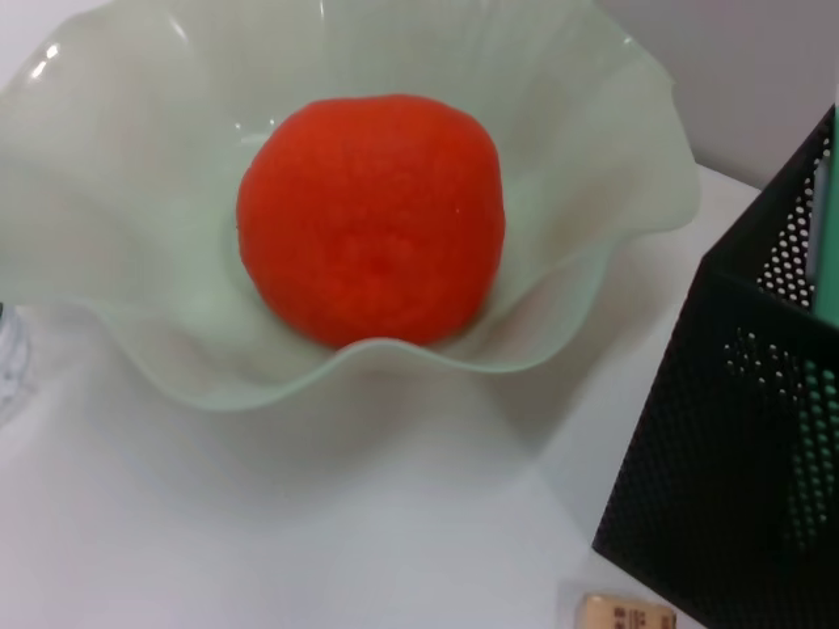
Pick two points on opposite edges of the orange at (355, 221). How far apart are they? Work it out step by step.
Physical size ~ 8.0 cm
Edges: (239, 225), (504, 217)
Size in the image = sqrt((504 - 239)**2 + (225 - 217)**2) = 265 px
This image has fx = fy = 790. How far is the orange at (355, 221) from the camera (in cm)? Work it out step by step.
Distance from the camera = focal length * physical size / size in the image = 790 * 8.0 / 265 = 23.8 cm
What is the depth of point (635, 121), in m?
0.26
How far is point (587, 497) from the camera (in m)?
0.22
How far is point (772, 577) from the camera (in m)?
0.17
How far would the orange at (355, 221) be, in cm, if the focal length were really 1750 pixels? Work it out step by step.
Distance from the camera = focal length * physical size / size in the image = 1750 * 8.0 / 265 = 52.8 cm
